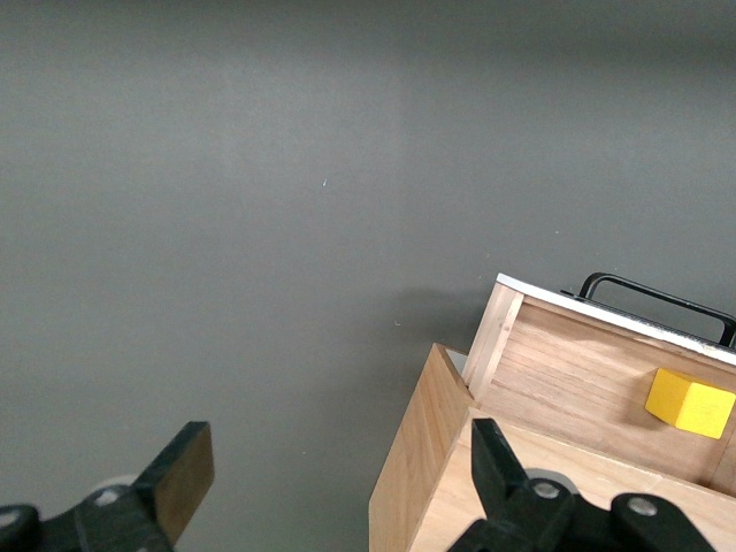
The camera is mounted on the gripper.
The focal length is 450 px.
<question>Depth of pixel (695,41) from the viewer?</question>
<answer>around 21.2 in</answer>
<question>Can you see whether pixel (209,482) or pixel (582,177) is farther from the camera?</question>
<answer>pixel (582,177)</answer>
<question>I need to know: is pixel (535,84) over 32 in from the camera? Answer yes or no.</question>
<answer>no</answer>
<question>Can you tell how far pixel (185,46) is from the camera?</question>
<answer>around 21.0 in</answer>
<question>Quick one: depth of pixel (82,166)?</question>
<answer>around 21.9 in</answer>
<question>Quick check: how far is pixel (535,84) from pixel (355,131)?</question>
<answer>around 9.0 in</answer>
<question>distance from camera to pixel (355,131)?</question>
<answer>around 21.8 in</answer>
